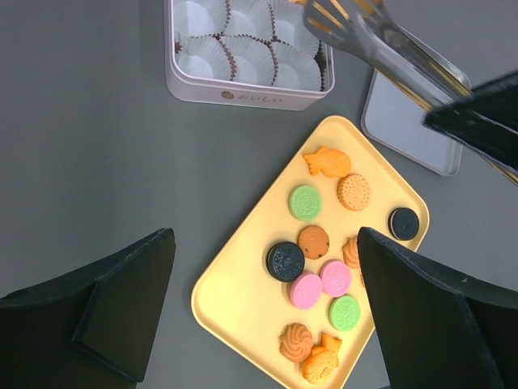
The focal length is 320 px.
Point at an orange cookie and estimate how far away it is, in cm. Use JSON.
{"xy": [353, 190], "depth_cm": 41.2}
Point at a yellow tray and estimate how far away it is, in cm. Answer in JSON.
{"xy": [241, 305], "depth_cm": 35.1}
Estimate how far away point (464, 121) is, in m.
0.236
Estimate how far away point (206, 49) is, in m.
0.350
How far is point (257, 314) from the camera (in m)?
0.357
